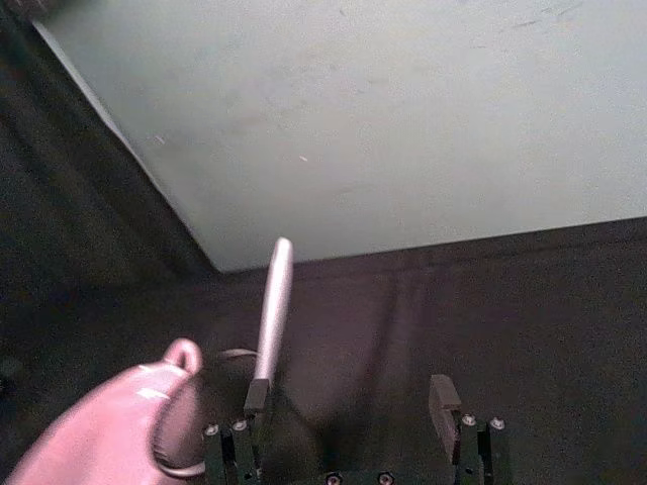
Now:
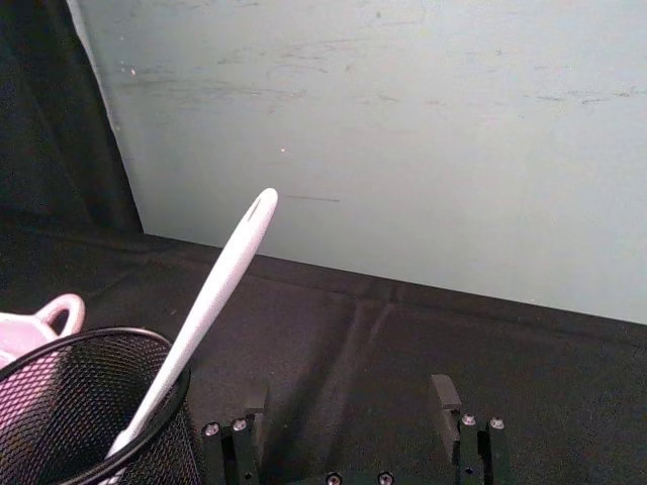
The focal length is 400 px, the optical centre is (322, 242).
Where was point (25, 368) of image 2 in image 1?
[178, 396]
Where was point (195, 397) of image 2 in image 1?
[295, 387]
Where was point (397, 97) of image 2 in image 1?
[385, 76]
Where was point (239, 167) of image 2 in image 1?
[272, 185]
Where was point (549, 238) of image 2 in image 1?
[574, 151]
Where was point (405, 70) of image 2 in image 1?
[383, 50]
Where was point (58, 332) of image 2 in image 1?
[187, 368]
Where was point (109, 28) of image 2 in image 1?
[129, 111]
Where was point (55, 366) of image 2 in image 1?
[193, 394]
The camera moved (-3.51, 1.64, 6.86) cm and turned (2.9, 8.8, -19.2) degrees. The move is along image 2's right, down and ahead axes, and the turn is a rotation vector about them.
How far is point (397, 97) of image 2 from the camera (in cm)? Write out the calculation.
In image 1: (385, 76)
Lens distortion: small
With the camera's turn undone = (385, 76) rotated by (-2.9, -8.8, 19.2) degrees = (369, 121)
Parallax in x = 369 - 397 = -28 px
Pixels from centre = 369 - 322 = 47 px
Depth = (focal length × move right - pixels from centre × move ahead) / parallax = (400 × (-3.51) - 47 × 6.86) / (-28) = (-1404 - 322.42) / (-28) = -1726.42 / (-28) = 61.7 cm
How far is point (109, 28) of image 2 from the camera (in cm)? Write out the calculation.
In image 1: (129, 111)
Lens distortion: small
With the camera's turn undone = (129, 111) rotated by (-2.9, -8.8, 19.2) degrees = (109, 53)
Parallax in y = 53 - 28 = 25 px
Pixels from centre = 53 - 242 = -189 px
Depth = (focal length × move down - pixels from centre × move ahead) / parallax = (400 × 1.64 - (-189) × 6.86) / 25 = (656 - (-1296.54)) / 25 = 1952.54 / 25 = 78.1 cm
